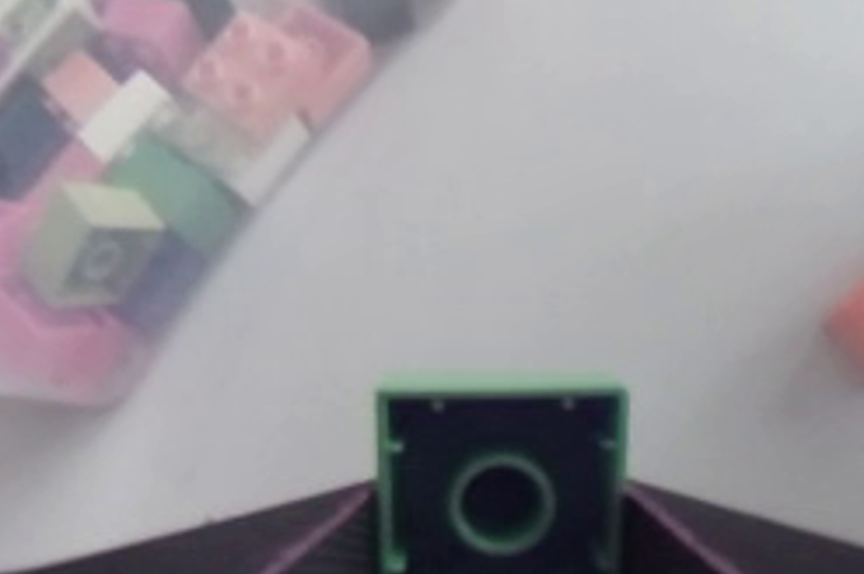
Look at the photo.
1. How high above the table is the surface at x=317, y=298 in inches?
0.0 inches.
